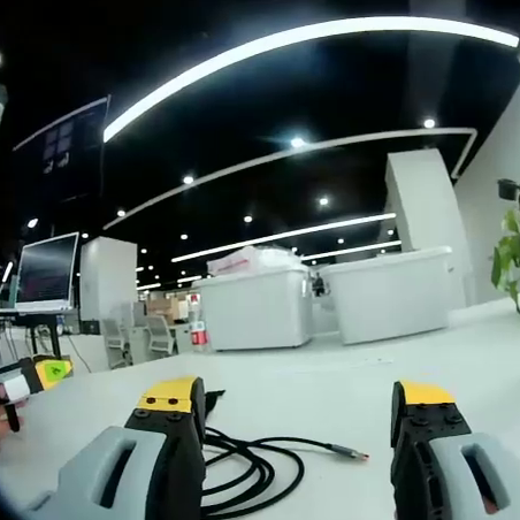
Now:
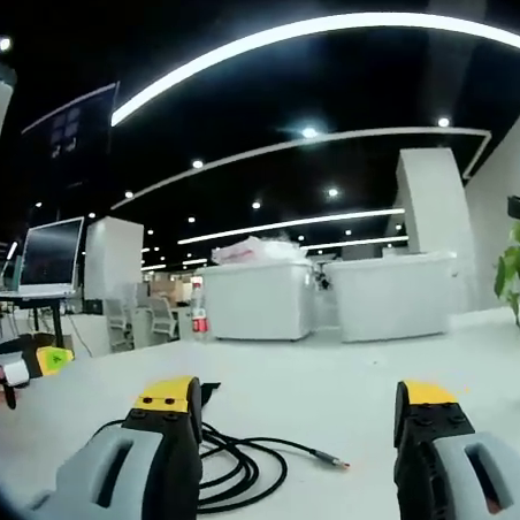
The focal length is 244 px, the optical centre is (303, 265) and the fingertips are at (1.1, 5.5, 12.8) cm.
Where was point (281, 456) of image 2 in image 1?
[296, 454]
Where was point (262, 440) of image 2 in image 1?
[275, 439]
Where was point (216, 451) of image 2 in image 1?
[227, 455]
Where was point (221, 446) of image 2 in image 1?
[231, 450]
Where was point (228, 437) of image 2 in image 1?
[238, 441]
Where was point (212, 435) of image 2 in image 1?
[221, 440]
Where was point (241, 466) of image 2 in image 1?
[254, 468]
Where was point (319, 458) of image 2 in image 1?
[336, 452]
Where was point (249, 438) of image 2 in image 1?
[260, 440]
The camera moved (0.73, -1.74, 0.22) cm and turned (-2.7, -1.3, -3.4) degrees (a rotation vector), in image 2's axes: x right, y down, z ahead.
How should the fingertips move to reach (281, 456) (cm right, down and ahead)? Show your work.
Match in image 1: (296, 454)
Lens distortion: too large to triangulate
Depth ~ 17.1 cm
Right of the camera ~ -2.0 cm
Down from the camera ~ 17.4 cm
Offset = (right, down, depth) - fingertips = (-2.0, 17.4, 17.1) - (1.1, 5.5, 12.8) = (-3.1, 11.9, 4.3) cm
Between the fingers? no
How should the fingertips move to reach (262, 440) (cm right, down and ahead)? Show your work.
Match in image 1: (275, 439)
Lens distortion: too large to triangulate
Depth ~ 19.0 cm
Right of the camera ~ -3.9 cm
Down from the camera ~ 17.0 cm
Offset = (right, down, depth) - fingertips = (-3.9, 17.0, 19.0) - (1.1, 5.5, 12.8) = (-5.0, 11.5, 6.2) cm
Between the fingers? no
